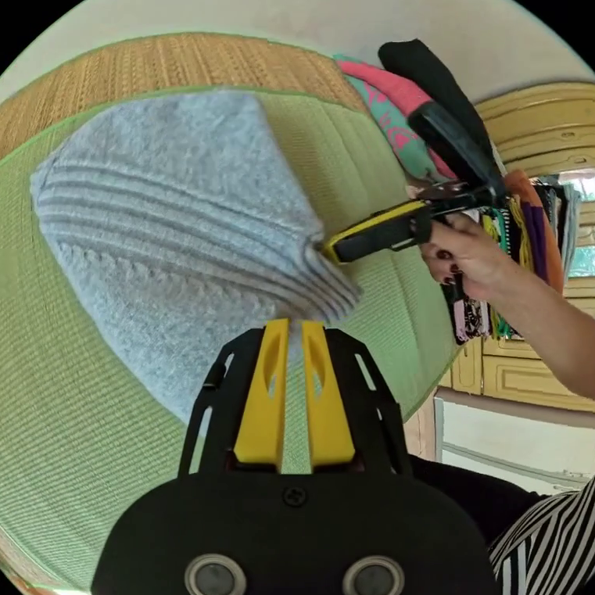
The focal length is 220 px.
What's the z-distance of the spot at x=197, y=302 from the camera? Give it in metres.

around 0.129 metres

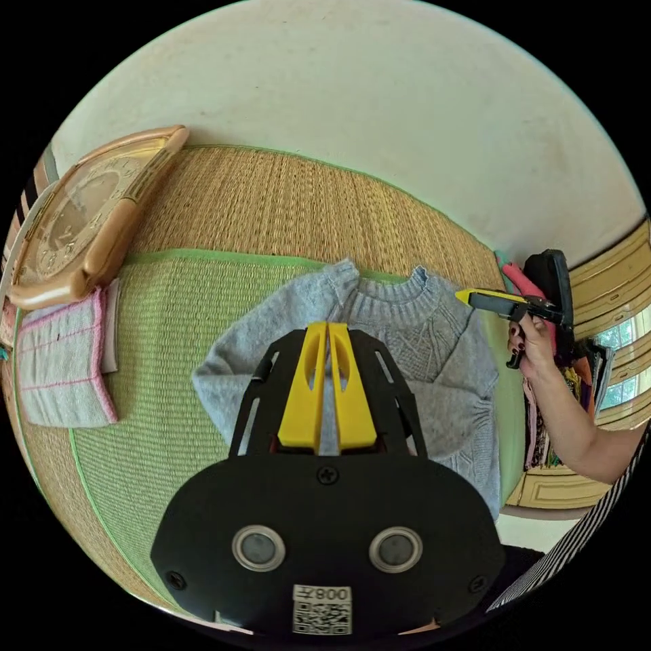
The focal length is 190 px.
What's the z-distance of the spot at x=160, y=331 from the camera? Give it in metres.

around 0.121 metres

